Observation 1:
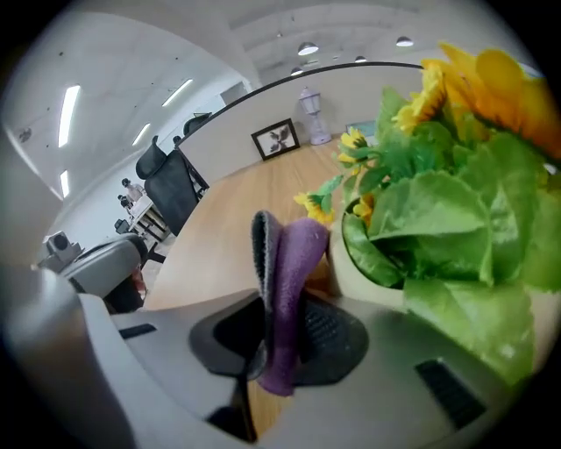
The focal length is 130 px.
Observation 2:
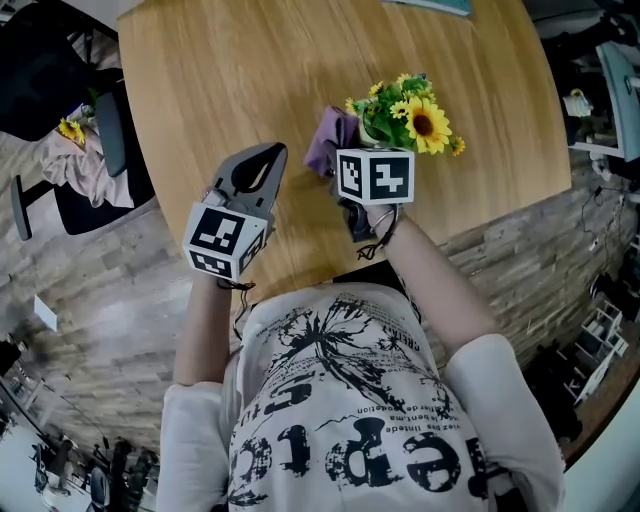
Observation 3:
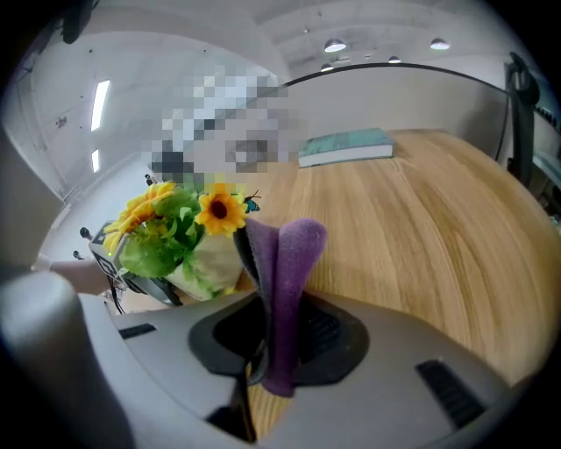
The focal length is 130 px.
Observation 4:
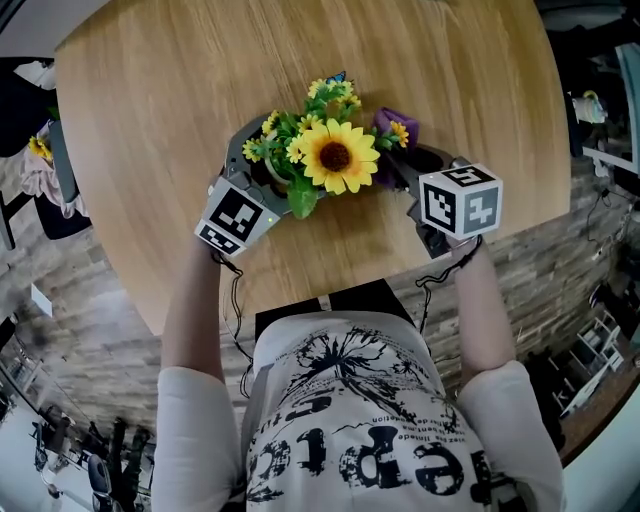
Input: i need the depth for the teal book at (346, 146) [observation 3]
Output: approx. 0.281 m
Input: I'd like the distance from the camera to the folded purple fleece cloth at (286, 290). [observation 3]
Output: approx. 0.083 m
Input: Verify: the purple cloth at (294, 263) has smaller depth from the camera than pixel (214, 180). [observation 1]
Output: yes
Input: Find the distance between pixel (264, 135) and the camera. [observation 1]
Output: approx. 0.423 m
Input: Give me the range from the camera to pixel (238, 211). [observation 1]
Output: approx. 0.300 m
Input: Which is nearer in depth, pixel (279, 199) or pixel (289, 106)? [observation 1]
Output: pixel (279, 199)
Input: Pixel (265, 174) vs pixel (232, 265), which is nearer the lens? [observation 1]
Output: pixel (232, 265)
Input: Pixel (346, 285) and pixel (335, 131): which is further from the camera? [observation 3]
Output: pixel (335, 131)
